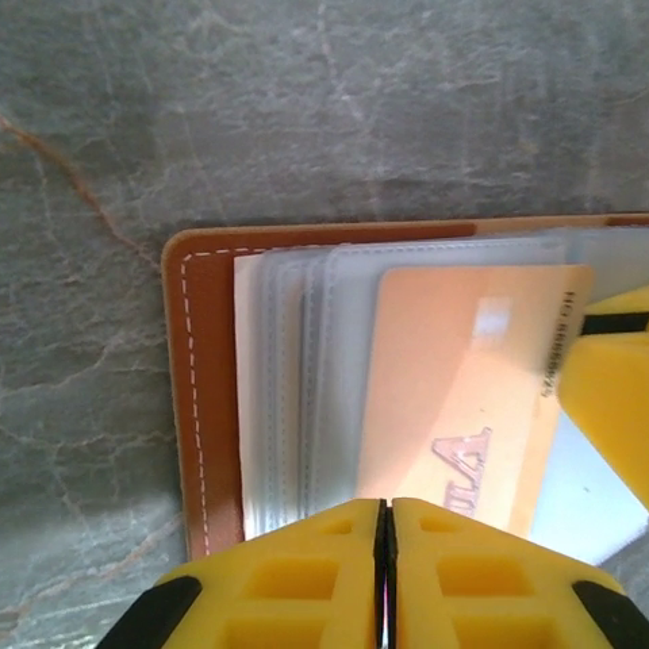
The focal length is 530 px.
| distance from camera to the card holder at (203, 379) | 0.089 m |
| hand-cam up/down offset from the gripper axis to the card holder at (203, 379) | up 0.025 m |
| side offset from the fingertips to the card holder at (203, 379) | left 0.031 m |
